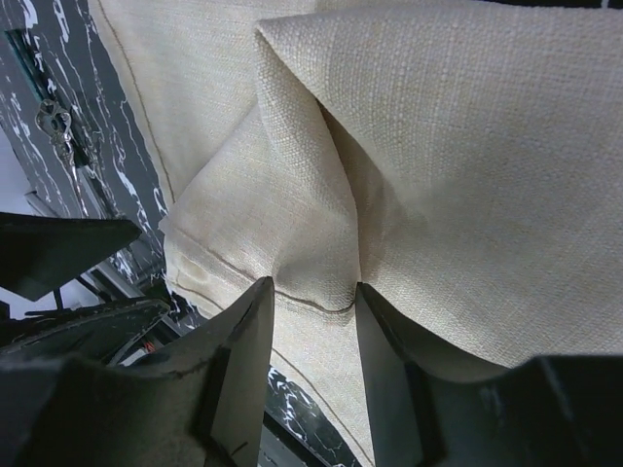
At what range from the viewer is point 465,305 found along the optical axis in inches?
5.36

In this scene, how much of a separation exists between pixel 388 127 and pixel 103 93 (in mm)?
239

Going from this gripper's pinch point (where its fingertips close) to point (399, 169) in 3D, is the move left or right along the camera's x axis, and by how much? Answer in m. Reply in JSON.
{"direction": "right", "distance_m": 0.026}

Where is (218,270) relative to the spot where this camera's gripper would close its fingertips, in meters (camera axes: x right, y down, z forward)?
(-0.043, -0.004, 0.027)

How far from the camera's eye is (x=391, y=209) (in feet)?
0.441

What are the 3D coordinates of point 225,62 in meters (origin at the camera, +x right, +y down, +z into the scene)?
(-0.038, -0.073, 0.159)

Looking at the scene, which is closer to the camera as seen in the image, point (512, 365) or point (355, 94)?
point (355, 94)

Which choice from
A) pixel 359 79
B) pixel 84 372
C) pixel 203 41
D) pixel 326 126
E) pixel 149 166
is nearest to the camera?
pixel 84 372

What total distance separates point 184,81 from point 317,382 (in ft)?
0.641

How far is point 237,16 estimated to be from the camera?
140mm

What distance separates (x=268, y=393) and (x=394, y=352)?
11.41 inches

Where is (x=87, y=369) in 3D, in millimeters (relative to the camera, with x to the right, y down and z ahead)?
(-21, 12, 35)

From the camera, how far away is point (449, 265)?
0.131 m

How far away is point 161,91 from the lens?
0.197m

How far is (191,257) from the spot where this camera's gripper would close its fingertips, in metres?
0.074

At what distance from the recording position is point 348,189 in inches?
4.90

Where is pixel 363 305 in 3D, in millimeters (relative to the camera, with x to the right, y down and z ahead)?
(15, 21, 118)

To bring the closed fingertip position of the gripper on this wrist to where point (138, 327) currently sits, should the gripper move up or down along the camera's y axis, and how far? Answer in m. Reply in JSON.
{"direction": "down", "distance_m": 0.026}

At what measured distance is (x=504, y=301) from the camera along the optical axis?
0.126 meters

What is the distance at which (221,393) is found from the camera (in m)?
0.069

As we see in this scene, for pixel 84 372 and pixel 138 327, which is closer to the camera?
pixel 84 372

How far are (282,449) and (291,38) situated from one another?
39.7 cm

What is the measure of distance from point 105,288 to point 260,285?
0.476 metres

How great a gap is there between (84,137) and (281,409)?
0.950 ft

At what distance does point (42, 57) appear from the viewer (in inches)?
11.56

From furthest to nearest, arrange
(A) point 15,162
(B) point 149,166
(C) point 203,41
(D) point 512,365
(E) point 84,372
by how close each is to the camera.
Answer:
1. (A) point 15,162
2. (B) point 149,166
3. (C) point 203,41
4. (D) point 512,365
5. (E) point 84,372
